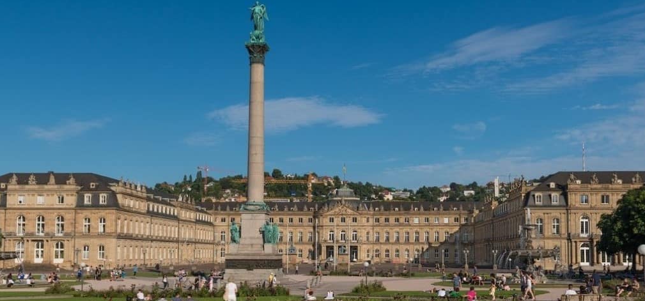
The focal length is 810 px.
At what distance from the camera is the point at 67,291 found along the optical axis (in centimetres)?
5402

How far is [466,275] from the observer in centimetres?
7579

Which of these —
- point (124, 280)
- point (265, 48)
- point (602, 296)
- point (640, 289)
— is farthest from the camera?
point (124, 280)

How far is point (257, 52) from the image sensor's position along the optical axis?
212ft

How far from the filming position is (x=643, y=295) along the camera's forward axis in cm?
3431

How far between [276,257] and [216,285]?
7.93m

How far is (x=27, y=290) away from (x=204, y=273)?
73.6 ft

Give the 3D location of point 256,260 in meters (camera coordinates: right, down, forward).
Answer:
(-4.78, 7.99, 58.90)

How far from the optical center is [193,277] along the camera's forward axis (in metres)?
79.5

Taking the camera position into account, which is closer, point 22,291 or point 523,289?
point 523,289

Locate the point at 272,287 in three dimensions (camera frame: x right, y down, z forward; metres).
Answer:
(-3.00, 8.24, 48.81)

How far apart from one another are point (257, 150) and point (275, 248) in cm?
814

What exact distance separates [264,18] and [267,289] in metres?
26.7

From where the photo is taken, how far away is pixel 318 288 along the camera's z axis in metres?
59.4

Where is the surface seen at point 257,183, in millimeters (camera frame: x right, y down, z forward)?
(-5009, 2535, 63033)

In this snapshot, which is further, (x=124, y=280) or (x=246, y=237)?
(x=124, y=280)

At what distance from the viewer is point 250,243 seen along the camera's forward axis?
60.5 m

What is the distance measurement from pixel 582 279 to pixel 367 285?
993 inches

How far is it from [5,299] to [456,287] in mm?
26854

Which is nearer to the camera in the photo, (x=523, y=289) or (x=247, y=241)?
(x=523, y=289)

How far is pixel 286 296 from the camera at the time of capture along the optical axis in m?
44.9

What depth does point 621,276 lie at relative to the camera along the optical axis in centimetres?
7251

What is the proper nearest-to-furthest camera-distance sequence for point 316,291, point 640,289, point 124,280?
1. point 640,289
2. point 316,291
3. point 124,280
